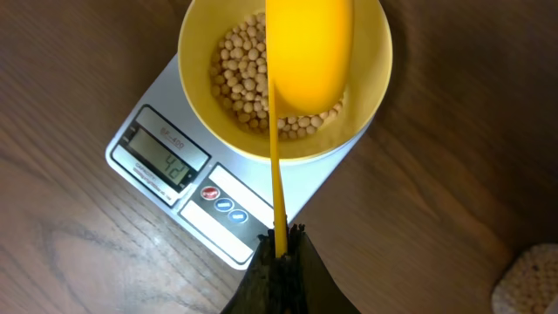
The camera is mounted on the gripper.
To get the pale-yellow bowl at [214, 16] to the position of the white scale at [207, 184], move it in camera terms 1.6 cm to the left, 10.8 cm down and 5.1 cm forward.
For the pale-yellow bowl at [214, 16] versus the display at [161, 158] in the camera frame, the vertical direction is up.
